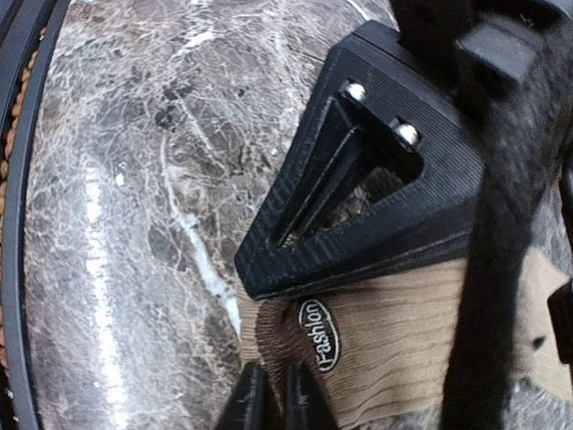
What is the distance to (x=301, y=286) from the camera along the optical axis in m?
0.088

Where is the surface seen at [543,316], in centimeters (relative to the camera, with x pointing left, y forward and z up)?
(-14.3, 13.4, -5.6)

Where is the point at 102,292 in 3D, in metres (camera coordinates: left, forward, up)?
(0.063, 0.096, -0.027)

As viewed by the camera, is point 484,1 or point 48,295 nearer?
point 484,1

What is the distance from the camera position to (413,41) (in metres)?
0.069

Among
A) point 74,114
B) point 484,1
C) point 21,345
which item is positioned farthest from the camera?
point 74,114

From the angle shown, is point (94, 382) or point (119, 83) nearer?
point (94, 382)

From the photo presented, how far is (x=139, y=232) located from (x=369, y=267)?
7.9 centimetres

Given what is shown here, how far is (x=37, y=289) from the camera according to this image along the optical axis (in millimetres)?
89

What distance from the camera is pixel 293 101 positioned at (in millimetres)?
147

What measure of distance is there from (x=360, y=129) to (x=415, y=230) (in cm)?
4.4

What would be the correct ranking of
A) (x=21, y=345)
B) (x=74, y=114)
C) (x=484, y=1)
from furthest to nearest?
1. (x=74, y=114)
2. (x=21, y=345)
3. (x=484, y=1)

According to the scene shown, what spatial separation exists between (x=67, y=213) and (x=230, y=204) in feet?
0.209

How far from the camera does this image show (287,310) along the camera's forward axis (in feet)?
0.340

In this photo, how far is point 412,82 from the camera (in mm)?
70

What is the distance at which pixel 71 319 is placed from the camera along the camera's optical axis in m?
0.089

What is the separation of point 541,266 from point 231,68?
0.206m

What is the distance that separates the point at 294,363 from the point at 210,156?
0.083 metres

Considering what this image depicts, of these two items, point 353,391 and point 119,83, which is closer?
point 353,391

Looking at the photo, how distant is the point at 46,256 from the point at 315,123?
0.104 m

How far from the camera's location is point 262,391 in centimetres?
8.1

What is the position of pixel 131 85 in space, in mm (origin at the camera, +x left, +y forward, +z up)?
(71, 130, 60)

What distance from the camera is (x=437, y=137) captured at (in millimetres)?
63
